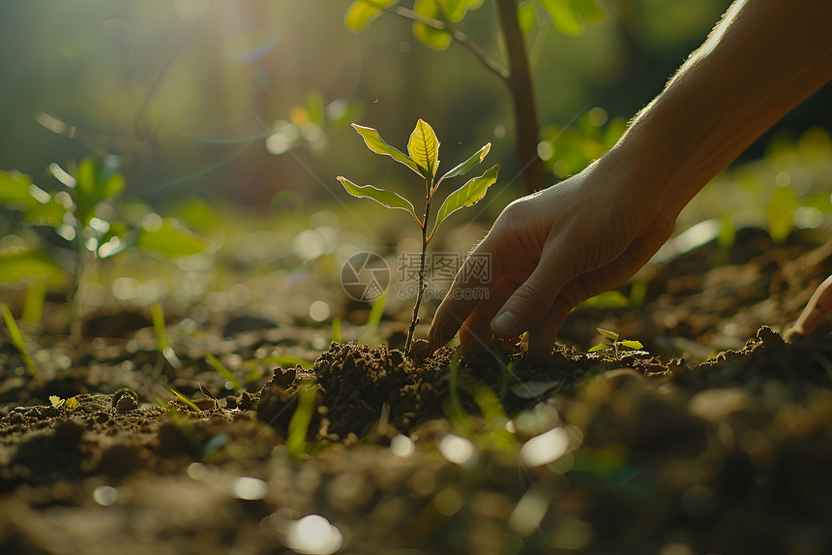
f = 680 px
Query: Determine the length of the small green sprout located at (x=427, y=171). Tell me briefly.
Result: 141 millimeters or so.
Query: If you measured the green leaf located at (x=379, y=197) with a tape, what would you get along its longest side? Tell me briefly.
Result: About 58 millimeters.
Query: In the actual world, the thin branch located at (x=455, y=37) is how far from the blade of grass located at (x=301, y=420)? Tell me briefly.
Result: Estimated: 333 millimeters.
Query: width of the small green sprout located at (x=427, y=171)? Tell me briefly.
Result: 91 millimeters or so.
